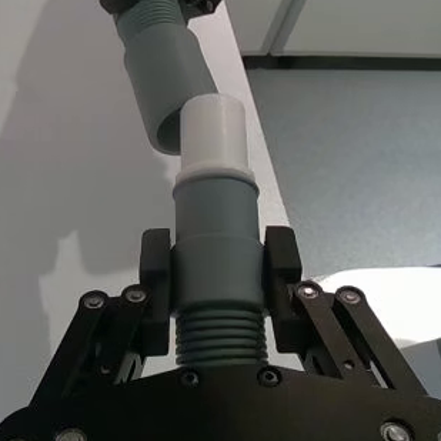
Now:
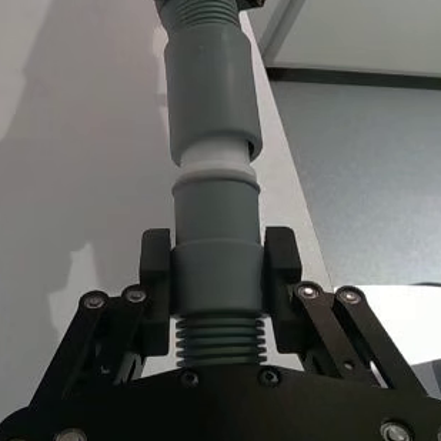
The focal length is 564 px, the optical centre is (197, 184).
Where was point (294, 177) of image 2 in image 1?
[269, 166]
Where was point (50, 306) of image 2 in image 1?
[41, 288]
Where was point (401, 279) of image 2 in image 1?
[416, 261]
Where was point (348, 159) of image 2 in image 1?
[361, 144]
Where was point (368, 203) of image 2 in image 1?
[382, 187]
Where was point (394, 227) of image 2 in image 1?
[408, 210]
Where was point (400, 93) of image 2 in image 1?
[413, 76]
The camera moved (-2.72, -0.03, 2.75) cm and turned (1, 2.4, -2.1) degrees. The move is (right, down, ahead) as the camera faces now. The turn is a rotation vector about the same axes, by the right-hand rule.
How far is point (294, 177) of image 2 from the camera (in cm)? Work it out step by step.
In image 1: (269, 166)
Lens distortion: small
Without the rotation = (269, 166) rotated by (-1, -2.4, 2.1) degrees = (246, 178)
Shift in x = 246 - 294 = -48 px
Pixels from centre = 246 - 197 = 49 px
Depth = (focal length * move right - pixels from centre * move ahead) / shift = (564 * (-2.72) - 49 * 2.75) / (-48) = (-1534.08 - 134.75) / (-48) = -1668.83 / (-48) = 34.8 cm
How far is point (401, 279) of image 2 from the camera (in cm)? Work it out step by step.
In image 1: (416, 261)
Lens distortion: small
Without the rotation = (416, 261) rotated by (-1, -2.4, 2.1) degrees = (387, 277)
Shift in x = 387 - 401 = -14 px
Pixels from centre = 387 - 197 = 190 px
Depth = (focal length * move right - pixels from centre * move ahead) / shift = (564 * (-2.72) - 190 * 2.75) / (-14) = (-1534.08 - 522.5) / (-14) = -2056.58 / (-14) = 146.9 cm
